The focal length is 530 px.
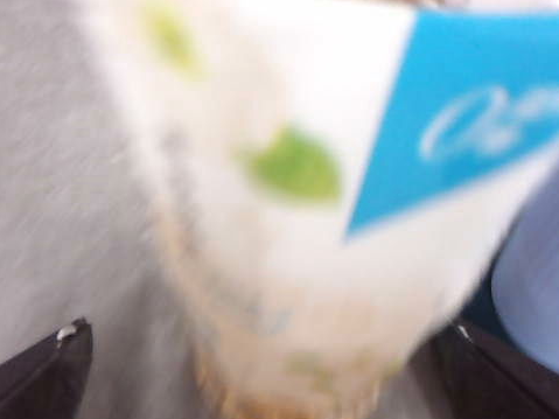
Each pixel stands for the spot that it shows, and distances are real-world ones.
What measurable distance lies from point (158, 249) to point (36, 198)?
6.1 cm

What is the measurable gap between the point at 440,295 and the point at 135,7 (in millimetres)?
68

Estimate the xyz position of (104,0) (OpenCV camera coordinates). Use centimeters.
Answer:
(-2.2, -2.6, 6.5)

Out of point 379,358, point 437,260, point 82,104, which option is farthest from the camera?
point 82,104

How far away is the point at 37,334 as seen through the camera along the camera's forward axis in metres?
0.199

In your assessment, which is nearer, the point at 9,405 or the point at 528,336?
the point at 9,405

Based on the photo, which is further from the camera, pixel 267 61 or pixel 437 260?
pixel 437 260

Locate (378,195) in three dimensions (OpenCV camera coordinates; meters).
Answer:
(0.012, -0.002, 0.066)

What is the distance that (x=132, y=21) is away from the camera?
0.205ft

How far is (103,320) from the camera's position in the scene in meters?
0.203

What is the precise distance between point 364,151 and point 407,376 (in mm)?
156

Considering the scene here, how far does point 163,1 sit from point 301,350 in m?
0.070

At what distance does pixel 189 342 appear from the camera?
0.653ft

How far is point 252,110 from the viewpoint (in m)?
0.060

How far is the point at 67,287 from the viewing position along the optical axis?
20.9cm

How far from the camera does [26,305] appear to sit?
0.671ft

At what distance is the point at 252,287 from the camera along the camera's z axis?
88 mm

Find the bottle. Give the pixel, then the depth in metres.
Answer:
(293,216), 0.070 metres
